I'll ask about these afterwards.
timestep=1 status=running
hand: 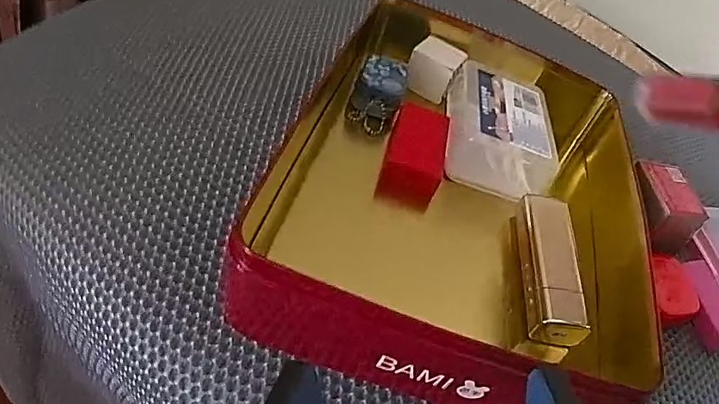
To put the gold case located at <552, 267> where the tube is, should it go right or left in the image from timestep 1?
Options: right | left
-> right
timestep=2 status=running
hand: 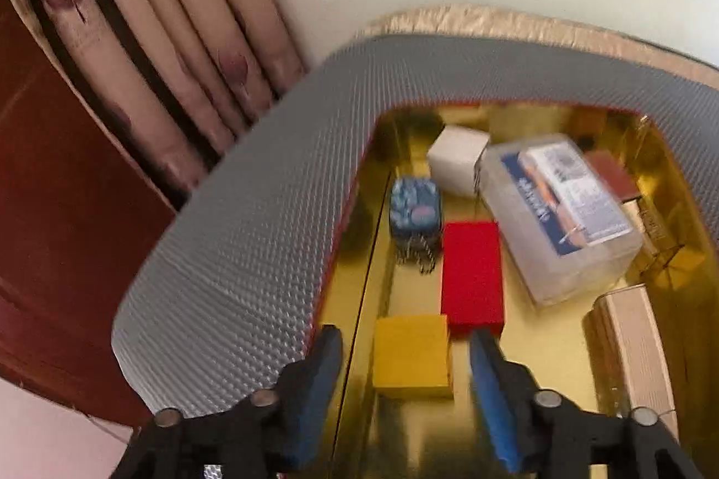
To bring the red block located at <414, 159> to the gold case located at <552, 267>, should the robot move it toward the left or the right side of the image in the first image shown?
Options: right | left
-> right
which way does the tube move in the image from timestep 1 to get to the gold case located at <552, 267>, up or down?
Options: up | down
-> down
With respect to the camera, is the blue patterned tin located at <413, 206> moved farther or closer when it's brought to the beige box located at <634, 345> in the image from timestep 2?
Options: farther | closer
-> closer
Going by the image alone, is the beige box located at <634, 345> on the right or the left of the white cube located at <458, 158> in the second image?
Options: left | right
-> right
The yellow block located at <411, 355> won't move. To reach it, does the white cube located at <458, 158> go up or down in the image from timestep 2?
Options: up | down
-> down
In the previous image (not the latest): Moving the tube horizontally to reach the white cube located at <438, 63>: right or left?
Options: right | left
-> left
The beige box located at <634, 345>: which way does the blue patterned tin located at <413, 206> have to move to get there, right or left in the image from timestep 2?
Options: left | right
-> right
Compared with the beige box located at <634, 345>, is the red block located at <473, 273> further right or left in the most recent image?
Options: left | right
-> left
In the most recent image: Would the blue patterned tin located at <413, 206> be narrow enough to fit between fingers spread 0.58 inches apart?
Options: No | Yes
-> No
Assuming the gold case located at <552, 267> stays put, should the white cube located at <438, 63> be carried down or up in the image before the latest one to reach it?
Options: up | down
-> down
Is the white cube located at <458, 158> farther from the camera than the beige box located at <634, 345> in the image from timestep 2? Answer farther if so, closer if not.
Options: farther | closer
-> farther
